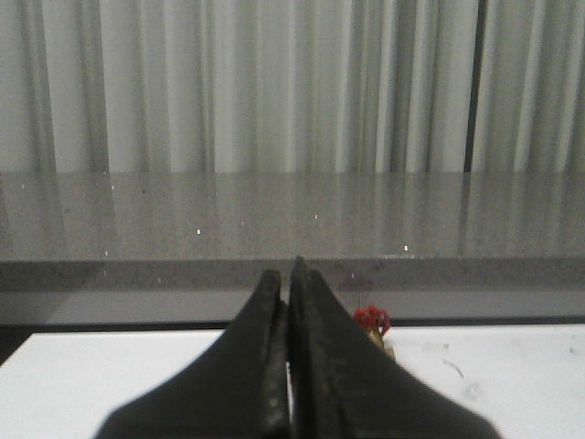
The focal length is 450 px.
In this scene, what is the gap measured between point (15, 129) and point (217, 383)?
4.318ft

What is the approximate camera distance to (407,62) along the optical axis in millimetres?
1151

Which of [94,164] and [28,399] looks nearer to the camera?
[28,399]

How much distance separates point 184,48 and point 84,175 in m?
0.41

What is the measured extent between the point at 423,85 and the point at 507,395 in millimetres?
862

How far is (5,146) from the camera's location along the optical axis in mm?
1164

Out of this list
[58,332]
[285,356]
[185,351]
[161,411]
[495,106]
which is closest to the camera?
[161,411]

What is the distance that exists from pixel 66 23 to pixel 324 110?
2.189 feet

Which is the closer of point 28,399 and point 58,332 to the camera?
point 28,399

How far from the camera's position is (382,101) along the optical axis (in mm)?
1152

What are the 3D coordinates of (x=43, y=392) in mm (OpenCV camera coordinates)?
(-252, 195, 455)

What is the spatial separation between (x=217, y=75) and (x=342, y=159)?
38.7cm

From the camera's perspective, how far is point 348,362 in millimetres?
75

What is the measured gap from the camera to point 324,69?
3.794ft

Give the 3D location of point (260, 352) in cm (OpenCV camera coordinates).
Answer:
(-0.6, 2.7, 7.9)

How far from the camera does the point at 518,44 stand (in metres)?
1.13

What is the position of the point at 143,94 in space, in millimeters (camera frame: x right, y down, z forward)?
(-380, -266, 1147)

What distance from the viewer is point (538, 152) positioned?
1.22 metres

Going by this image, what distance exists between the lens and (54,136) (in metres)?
1.15

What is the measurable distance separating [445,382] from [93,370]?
1.239 ft

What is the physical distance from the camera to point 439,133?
3.923ft

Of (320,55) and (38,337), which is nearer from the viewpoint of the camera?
(38,337)

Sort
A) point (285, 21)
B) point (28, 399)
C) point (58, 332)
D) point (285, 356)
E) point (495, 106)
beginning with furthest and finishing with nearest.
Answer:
point (495, 106) > point (285, 21) > point (58, 332) > point (28, 399) > point (285, 356)
